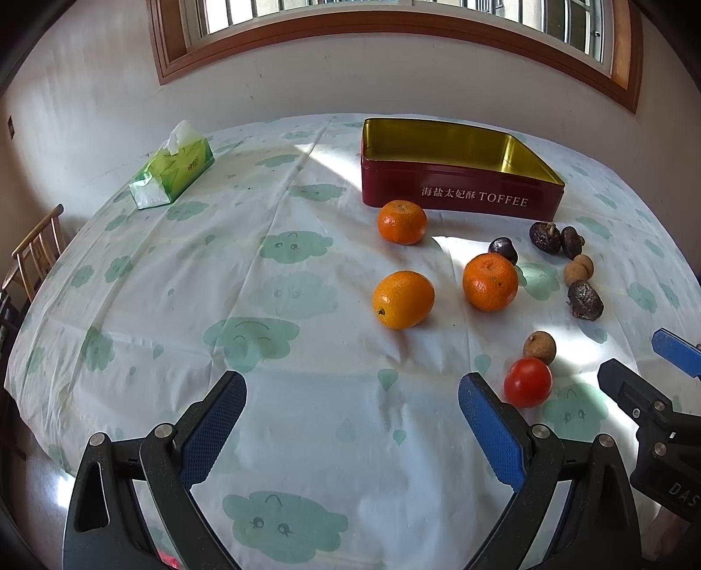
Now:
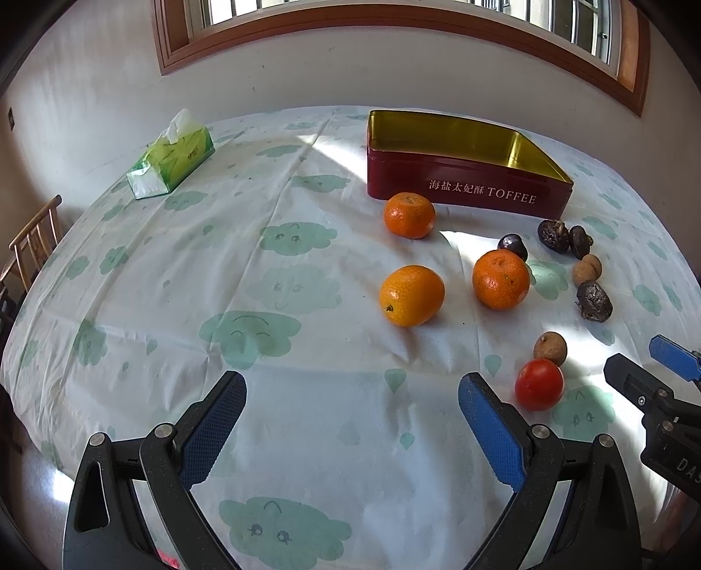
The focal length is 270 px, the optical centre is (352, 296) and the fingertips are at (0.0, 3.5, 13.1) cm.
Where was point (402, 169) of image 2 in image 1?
[395, 178]
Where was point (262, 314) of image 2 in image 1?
[263, 320]
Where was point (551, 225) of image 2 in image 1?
[542, 226]
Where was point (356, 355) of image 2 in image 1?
[353, 358]
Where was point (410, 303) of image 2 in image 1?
[400, 306]
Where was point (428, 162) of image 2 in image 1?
[421, 170]
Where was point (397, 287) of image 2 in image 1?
[388, 292]
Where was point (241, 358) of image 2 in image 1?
[244, 361]
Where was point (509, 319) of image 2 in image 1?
[499, 320]
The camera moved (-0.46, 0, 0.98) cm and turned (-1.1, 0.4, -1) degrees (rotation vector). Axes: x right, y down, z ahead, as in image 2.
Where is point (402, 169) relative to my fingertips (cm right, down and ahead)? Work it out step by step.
In image 1: (395, 178)
Lens distortion: small
Corrected for the turn = (395, 178) rotated by (1.1, -0.4, 1) degrees = (396, 173)
Shift in x = 396 - 402 = -6 px, too small to triangulate
Depth: about 21.9 cm
Right of the camera: about 4.4 cm
Down from the camera: about -11.3 cm
From the fingertips = (right, down, depth) - fingertips = (4.4, -11.3, 21.9) - (0.0, 3.5, 13.1) = (4.4, -14.8, 8.8) cm
Would the fingertips close on that exact spot? no
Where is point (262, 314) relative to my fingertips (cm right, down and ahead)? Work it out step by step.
In image 1: (263, 320)
Lens distortion: small
Corrected for the turn = (263, 320) rotated by (1.1, -0.4, 1) degrees = (261, 313)
Shift in x = 261 - 262 = -1 px, too small to triangulate
Depth: about 17.4 cm
Right of the camera: about -6.1 cm
Down from the camera: about 1.2 cm
From the fingertips = (right, down, depth) - fingertips = (-6.1, 1.2, 17.4) - (0.0, 3.5, 13.1) = (-6.1, -2.3, 4.3) cm
Would the fingertips close on that exact spot? no
